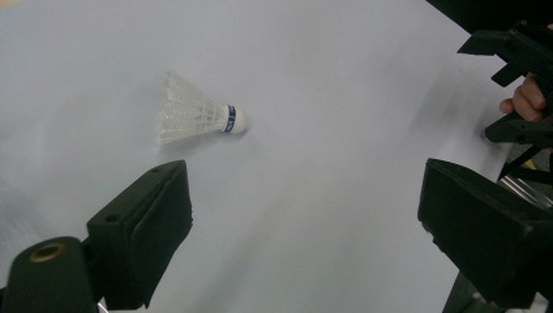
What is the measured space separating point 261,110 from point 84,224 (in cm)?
18.6

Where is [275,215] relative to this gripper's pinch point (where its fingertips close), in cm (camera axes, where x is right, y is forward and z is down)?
(-1.1, 14.7, 4.7)

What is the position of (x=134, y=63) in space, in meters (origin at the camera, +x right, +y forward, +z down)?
(-0.141, 0.280, -0.093)

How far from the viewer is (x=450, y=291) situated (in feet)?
0.903

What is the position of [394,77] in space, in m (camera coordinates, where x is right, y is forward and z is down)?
(0.151, 0.361, -0.102)

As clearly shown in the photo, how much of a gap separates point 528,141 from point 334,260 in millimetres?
195

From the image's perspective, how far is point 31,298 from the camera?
48 mm

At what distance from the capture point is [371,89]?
0.345m

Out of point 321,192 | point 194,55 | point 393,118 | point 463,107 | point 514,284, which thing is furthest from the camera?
point 463,107

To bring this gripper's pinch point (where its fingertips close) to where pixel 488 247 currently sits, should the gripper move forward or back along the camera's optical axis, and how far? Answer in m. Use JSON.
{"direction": "back", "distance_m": 0.045}

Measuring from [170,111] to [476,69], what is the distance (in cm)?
42.6

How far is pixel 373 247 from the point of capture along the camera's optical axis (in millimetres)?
273

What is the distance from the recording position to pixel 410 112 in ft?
1.136

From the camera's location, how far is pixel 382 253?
10.74 inches

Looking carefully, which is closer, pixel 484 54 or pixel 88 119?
pixel 88 119

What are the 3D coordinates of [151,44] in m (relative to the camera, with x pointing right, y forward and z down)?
(-0.130, 0.292, -0.116)

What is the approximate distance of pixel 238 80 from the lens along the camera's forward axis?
30.3 centimetres

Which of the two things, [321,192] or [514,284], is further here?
[321,192]

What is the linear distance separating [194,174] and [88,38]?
175 mm

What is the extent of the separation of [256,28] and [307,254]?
260mm

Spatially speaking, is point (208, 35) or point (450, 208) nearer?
point (450, 208)

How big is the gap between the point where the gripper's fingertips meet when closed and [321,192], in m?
0.172

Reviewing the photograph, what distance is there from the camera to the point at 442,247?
3.32 inches

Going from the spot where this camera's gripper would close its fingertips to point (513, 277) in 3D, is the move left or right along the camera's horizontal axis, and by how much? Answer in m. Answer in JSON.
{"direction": "right", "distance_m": 0.045}

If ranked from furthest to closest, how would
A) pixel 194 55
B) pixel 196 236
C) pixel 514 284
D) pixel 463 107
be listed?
1. pixel 463 107
2. pixel 194 55
3. pixel 196 236
4. pixel 514 284

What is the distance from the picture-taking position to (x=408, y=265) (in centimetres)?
27.5

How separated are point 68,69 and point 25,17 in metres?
0.069
